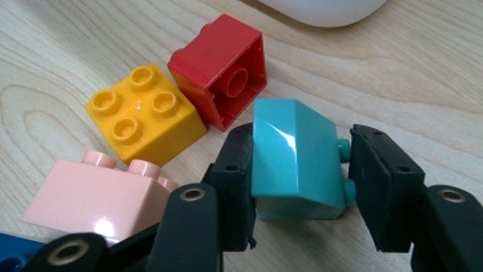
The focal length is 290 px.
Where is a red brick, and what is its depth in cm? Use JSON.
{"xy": [220, 68], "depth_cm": 10.0}
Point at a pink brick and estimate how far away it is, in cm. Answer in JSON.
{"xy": [100, 195], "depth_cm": 8.1}
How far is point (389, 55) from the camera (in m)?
0.141
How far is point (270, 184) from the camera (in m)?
0.076
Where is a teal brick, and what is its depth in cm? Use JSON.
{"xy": [297, 163], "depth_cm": 7.8}
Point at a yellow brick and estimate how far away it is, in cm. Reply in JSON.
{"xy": [144, 115], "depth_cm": 10.7}
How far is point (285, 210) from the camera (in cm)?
8.4
